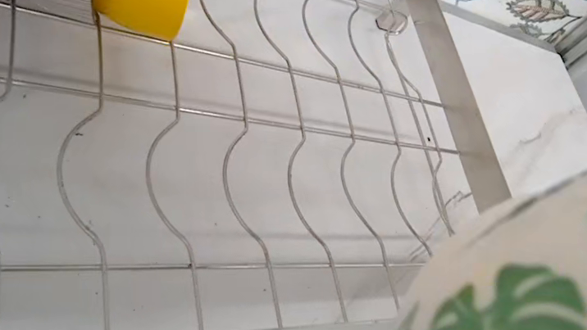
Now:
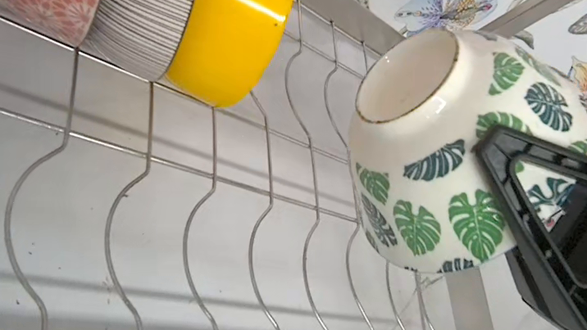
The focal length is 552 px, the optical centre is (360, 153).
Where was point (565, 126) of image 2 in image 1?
moved
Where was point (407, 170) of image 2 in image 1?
moved
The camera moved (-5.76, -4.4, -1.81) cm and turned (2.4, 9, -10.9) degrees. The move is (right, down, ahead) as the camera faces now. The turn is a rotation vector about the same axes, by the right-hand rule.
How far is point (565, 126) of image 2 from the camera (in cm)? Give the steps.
Same point in image 1: it moved, so can't triangulate
Estimated depth ≈ 22.1 cm
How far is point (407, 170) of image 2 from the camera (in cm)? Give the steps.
Same point in image 1: it moved, so can't triangulate
Estimated depth ≈ 22.1 cm
